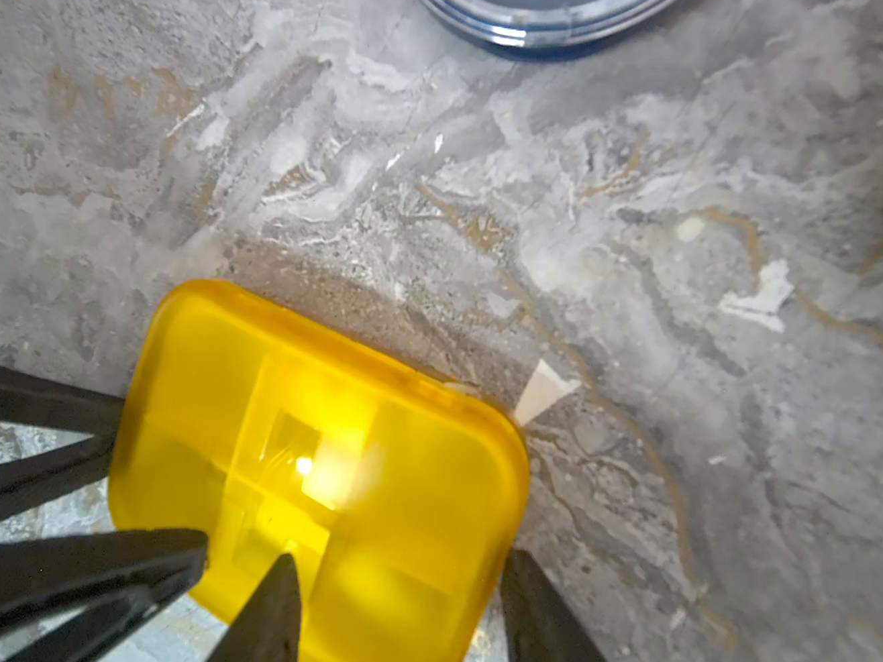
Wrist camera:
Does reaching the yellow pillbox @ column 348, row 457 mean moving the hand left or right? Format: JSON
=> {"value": "left"}
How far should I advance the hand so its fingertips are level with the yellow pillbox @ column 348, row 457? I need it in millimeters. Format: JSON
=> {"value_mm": 14}
